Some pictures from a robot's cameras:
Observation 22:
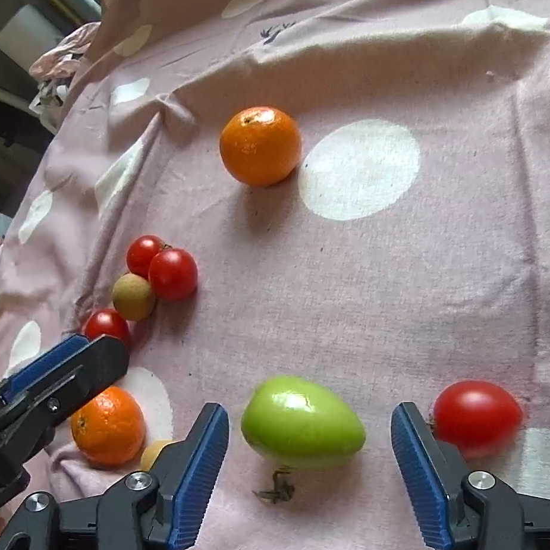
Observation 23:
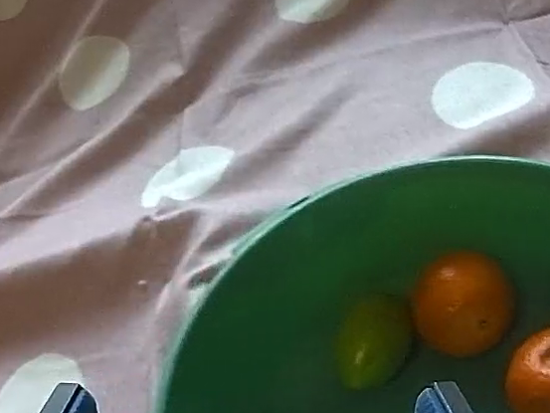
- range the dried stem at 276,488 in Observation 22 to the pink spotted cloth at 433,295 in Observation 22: 106 mm
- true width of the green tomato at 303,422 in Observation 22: 42 mm
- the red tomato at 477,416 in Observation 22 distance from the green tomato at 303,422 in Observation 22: 57 mm
